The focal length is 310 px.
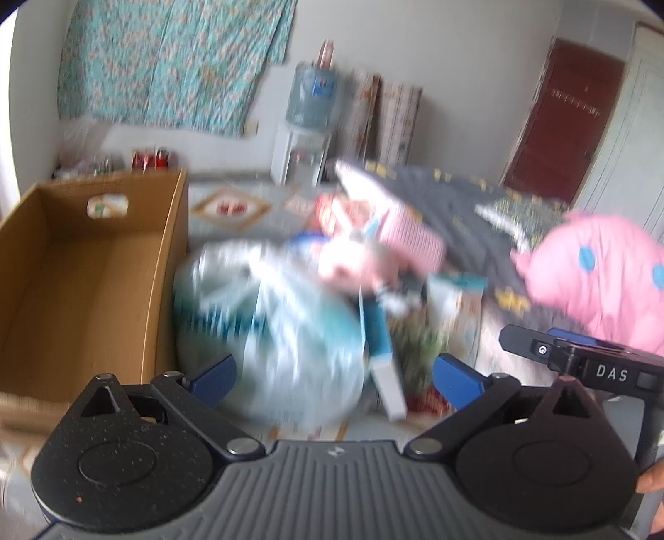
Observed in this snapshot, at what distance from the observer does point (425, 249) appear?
415 millimetres

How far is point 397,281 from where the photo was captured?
0.348 meters

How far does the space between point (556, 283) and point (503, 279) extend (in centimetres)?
11.5

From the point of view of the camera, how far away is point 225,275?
0.916ft

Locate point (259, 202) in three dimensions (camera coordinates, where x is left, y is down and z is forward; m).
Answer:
(0.156, -0.172, 0.608)

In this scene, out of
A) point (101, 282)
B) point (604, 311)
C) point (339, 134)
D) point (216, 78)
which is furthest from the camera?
point (339, 134)

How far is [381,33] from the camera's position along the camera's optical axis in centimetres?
145.9

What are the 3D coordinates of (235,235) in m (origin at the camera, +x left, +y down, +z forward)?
(0.172, -0.087, 0.508)

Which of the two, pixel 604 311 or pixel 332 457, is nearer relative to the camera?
pixel 332 457

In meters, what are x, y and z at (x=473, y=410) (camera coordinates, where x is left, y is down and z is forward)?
(-0.037, 0.033, 0.074)

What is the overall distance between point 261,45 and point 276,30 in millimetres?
130

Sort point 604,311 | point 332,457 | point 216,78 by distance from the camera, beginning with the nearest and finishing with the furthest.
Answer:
point 332,457
point 604,311
point 216,78

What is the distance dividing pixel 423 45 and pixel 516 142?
1.448m

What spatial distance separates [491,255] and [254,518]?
648 millimetres

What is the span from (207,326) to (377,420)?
0.628ft

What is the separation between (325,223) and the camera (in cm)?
54.4

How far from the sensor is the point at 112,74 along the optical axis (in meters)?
1.081

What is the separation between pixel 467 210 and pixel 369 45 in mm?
1507

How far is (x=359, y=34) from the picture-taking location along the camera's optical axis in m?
1.434

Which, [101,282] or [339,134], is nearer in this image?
[101,282]

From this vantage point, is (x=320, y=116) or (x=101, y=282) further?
(x=320, y=116)

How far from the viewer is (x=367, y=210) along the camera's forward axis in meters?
0.559

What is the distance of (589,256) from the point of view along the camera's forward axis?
45.3 centimetres
